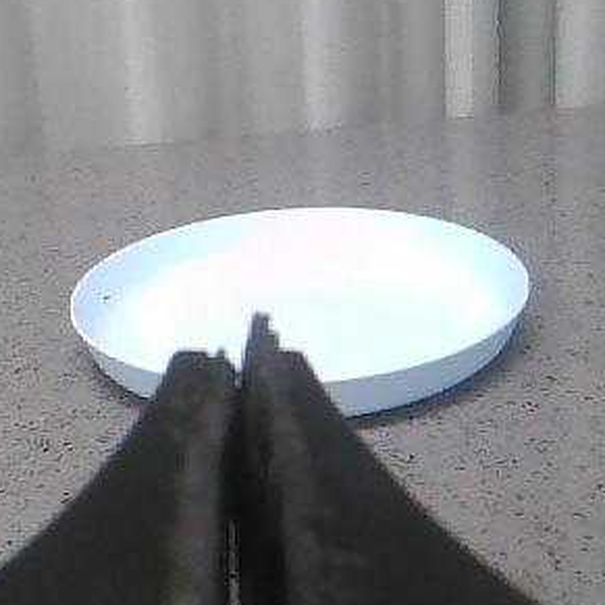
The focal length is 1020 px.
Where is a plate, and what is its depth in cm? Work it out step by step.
Location: (396, 300)
Edge pixels: (78, 286), (513, 325)
Size in the image = √((513 - 78)² + (325 - 286)²) = 437 px
Physical size ≈ 18.0 cm
Depth = focal length · physical size / size in the image = 1020 · 18.0 / 437 = 42.0 cm
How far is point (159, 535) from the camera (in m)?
0.077
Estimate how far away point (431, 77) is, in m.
0.776
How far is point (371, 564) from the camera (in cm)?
7.4
